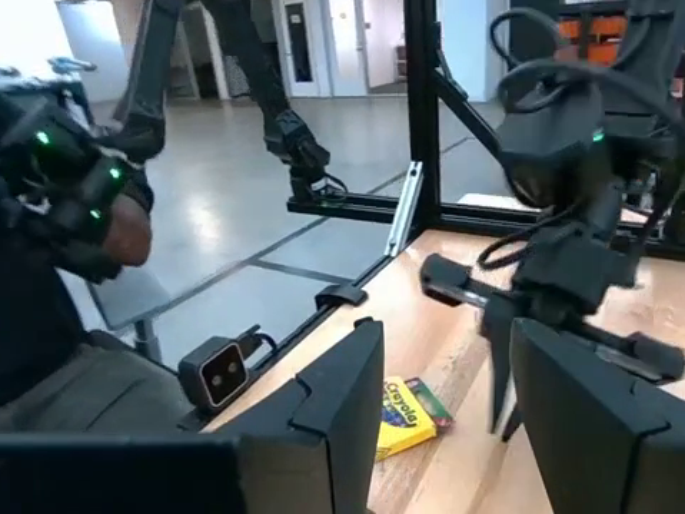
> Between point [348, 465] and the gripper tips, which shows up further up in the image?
the gripper tips
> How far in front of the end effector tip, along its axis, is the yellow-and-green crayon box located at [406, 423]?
7.6 inches
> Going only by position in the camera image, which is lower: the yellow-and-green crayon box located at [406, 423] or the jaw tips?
the yellow-and-green crayon box located at [406, 423]
